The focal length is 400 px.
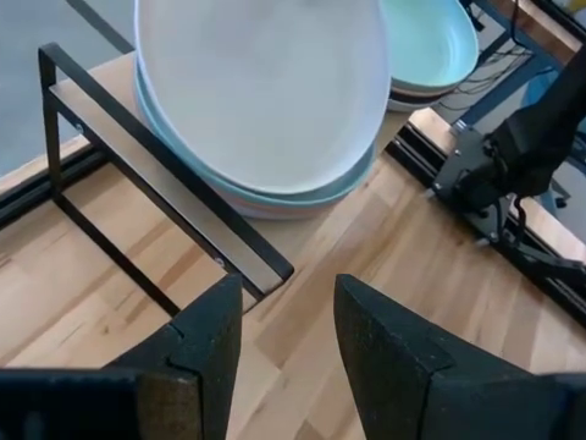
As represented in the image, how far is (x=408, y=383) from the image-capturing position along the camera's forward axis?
68 mm

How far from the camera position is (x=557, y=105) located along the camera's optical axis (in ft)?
1.58

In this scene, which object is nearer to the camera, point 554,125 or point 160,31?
point 160,31

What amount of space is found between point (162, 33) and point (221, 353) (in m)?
0.23

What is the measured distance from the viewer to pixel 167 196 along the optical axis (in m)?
0.25

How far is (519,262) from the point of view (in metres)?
0.63

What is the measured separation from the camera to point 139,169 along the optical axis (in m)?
0.25

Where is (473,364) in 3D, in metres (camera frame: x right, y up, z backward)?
(0.027, -0.022, -0.063)

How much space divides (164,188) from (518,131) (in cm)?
46.9

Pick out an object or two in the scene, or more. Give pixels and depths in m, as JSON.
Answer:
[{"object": "white plate", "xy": [255, 91], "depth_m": 0.286}, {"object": "light blue plate", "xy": [335, 197], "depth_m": 0.280}]

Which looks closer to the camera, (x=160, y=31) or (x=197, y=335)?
(x=197, y=335)

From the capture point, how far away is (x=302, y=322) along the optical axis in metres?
0.42

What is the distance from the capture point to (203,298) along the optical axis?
85 mm

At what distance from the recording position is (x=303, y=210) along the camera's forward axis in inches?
10.68

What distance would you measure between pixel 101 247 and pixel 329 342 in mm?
251

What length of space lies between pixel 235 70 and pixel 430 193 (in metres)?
0.43

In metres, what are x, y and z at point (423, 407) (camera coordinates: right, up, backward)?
(0.020, -0.029, -0.064)
